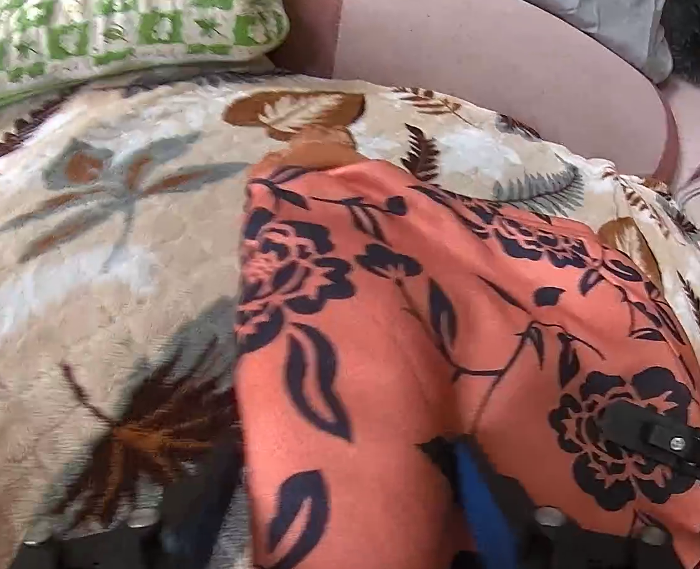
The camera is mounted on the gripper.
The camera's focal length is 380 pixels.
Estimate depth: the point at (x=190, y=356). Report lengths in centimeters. About 14.3 centimeters.
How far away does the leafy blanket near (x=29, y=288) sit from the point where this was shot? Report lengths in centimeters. About 14.2 centimeters.
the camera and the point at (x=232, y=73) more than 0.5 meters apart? Nope.
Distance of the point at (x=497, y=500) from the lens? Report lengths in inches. About 3.0 inches.
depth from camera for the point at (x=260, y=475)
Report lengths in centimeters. About 9.1 centimeters.
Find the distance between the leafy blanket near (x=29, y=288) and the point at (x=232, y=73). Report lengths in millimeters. About 296 millimeters.
